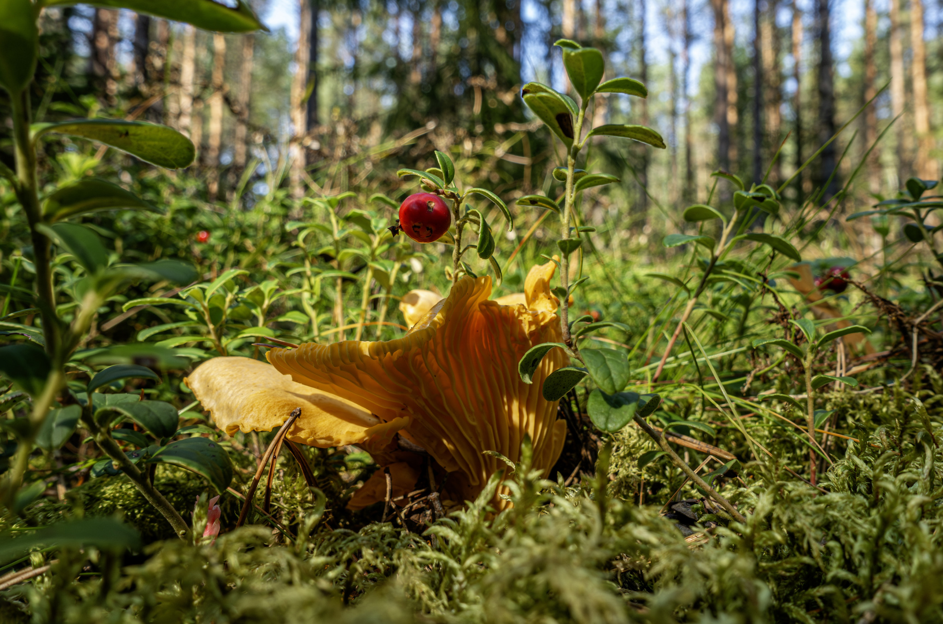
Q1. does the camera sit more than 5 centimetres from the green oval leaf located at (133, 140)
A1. yes

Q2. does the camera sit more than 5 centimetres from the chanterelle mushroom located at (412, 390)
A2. yes

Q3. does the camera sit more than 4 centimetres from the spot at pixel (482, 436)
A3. yes

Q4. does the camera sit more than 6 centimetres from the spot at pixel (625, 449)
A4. yes

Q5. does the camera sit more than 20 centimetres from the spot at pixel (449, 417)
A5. no

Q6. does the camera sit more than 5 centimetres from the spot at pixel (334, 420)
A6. yes

